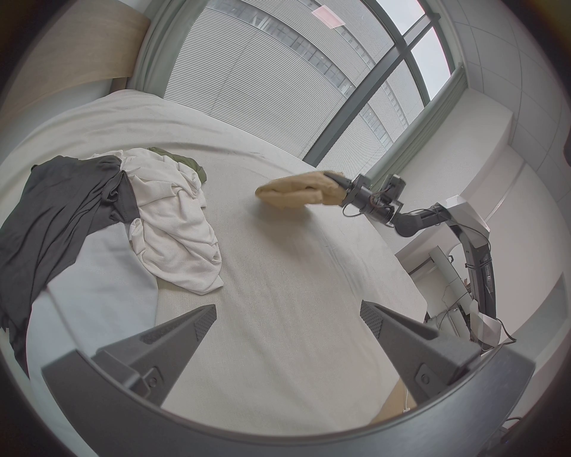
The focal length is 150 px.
Say the depth of the spot at pixel column 255, row 93. Measure in cm. No need to be exact. Answer in JSON.
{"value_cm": 86}
Next: depth of the spot at pixel column 376, row 265 minus depth of the spot at pixel column 317, row 189. Measure in cm. No need to be exact. Answer in JSON.
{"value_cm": 25}
How distant is the spot at pixel column 255, row 93 from the spot at pixel column 230, row 360? Measure in cm. No need to be exact. Answer in JSON.
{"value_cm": 134}
I'm trying to figure out if the spot at pixel column 273, row 106 or the spot at pixel column 388, row 170 is closer to the camera. Which? Answer in JSON.
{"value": "spot at pixel column 273, row 106"}
How far away from the viewer does the spot at pixel column 399, row 132 sit? Measure in cm. No need to be exact. Answer in JSON.
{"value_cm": 130}
please estimate depth for the spot at pixel column 230, row 360
Measure in cm. No need to be exact. Answer in JSON.
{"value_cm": 15}
